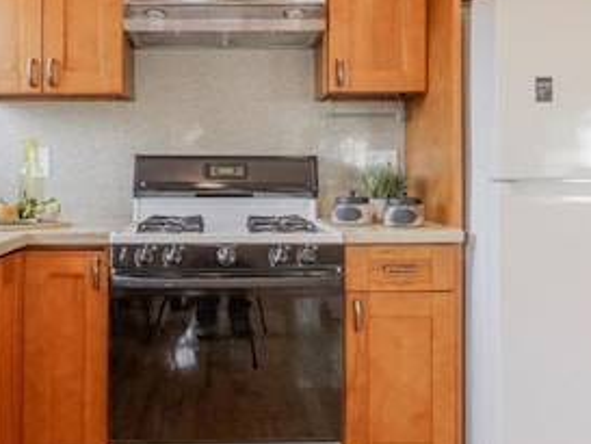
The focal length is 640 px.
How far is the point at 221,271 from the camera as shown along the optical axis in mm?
2129

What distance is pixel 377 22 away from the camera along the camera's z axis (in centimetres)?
245

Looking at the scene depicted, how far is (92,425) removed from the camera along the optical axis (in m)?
2.18

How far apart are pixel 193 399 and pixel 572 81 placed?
1569mm

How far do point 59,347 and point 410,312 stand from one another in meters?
1.19

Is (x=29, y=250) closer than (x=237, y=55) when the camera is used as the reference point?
Yes

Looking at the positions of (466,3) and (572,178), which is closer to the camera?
(572,178)

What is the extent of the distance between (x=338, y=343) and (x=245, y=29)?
1.17 meters

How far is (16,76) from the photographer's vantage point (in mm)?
2358

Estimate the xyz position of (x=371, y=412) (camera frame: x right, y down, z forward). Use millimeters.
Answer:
(244, 635, 2263)

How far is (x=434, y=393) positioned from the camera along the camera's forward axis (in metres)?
2.29

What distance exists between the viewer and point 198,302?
2109 millimetres

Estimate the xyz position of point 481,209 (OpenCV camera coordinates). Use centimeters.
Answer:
(60, -5, 219)

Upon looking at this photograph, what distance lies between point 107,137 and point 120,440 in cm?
124

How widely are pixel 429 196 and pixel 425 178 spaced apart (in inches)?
3.2

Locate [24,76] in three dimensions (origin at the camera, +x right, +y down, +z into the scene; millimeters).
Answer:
(-1043, -558, 2354)

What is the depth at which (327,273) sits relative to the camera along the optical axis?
2.18 m

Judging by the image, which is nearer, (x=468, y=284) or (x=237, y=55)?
(x=468, y=284)

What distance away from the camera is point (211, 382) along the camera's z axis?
7.03 feet

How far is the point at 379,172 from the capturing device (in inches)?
105

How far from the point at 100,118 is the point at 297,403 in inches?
56.6
